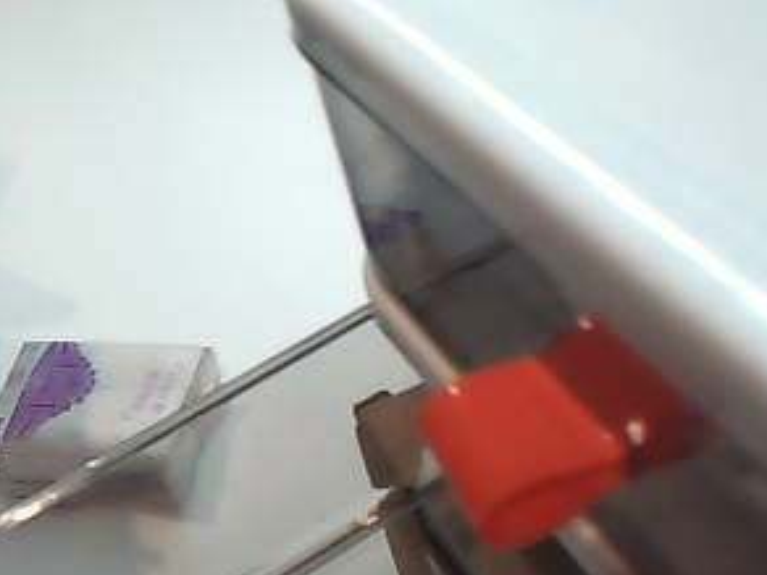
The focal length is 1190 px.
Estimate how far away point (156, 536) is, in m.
0.396
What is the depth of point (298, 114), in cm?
56.3
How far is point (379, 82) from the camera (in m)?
0.125
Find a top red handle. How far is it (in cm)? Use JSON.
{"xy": [531, 437], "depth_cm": 11.6}
